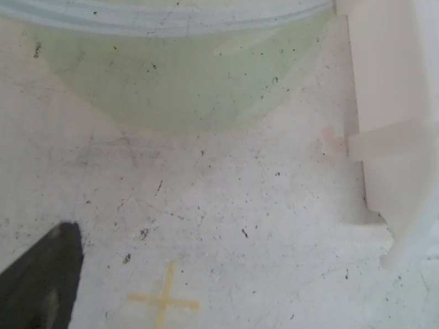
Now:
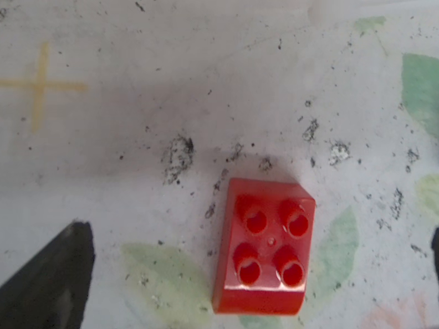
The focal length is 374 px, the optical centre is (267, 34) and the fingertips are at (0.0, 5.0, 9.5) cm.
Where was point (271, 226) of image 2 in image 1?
out of view
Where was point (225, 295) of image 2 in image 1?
out of view
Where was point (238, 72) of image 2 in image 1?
[315, 298]
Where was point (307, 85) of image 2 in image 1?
[367, 315]
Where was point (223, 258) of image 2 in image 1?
out of view
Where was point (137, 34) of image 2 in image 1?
[241, 258]
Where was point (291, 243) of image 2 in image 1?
out of view
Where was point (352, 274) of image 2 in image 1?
out of view
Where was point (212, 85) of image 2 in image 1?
[294, 310]
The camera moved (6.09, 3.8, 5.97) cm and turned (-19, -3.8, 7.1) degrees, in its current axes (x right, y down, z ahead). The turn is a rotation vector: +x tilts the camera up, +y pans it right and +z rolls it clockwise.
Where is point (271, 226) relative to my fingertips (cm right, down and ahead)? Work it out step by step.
Same point in image 1: out of view, so can't triangulate
Estimated depth: about 13.5 cm
Right of the camera: about 0.2 cm
Down from the camera: about 6.5 cm
Offset = (right, down, depth) - fingertips = (0.2, 6.5, 13.5) - (0.0, 5.0, 9.5) = (0.2, 1.5, 4.0) cm
Between the fingers? no
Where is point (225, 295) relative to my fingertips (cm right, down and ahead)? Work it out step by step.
Same point in image 1: out of view, so can't triangulate
Estimated depth: about 13.1 cm
Right of the camera: about -1.4 cm
Down from the camera: about 8.6 cm
Offset = (right, down, depth) - fingertips = (-1.4, 8.6, 13.1) - (0.0, 5.0, 9.5) = (-1.4, 3.6, 3.6) cm
Between the fingers? no
